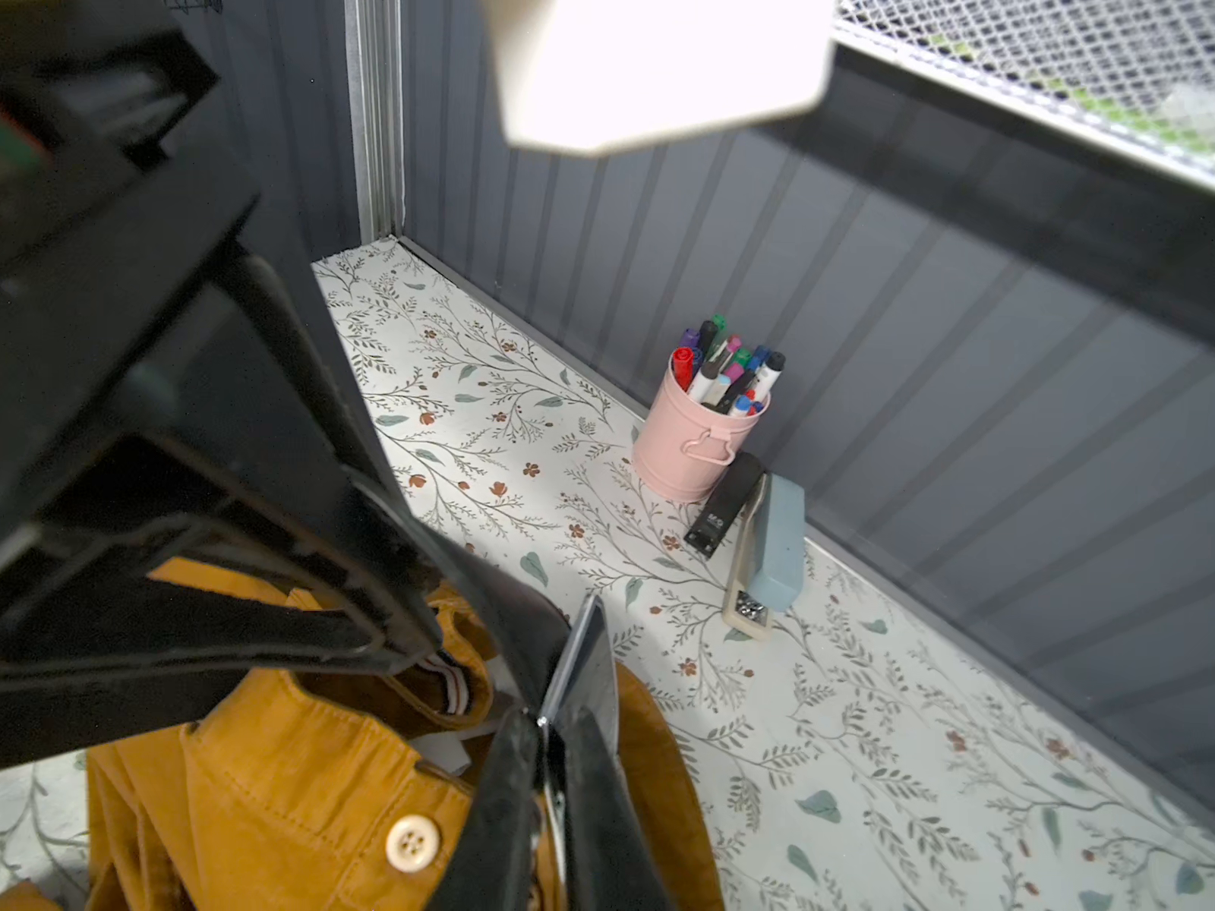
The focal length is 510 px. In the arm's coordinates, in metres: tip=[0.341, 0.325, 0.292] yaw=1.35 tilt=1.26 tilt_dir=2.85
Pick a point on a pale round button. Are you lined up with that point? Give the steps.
Pale round button: at (421, 846)
Spot straight below the gripper: (454, 908)
Gap right in the image ~ -0.023 m
Gap up in the image ~ -0.004 m
Image right, in the arm's axes = (cos(yaw), sin(yaw)) = (cos(1.35), sin(1.35)) = (0.219, 0.976)
Image up, in the arm's axes = (-sin(yaw), cos(yaw)) = (-0.976, 0.219)
Move = gap right * image right + gap up * image up = -0.023 * (0.219, 0.976) + (-0.004) * (-0.976, 0.219) = (-0.001, -0.023) m
Target = tip + move = (0.341, 0.325) + (-0.001, -0.023) = (0.340, 0.302) m
Length of the move = sqrt((-0.001)**2 + (-0.023)**2) = 0.023 m
Lined up (within 0.02 m)? 0.023 >= 0.02, so no
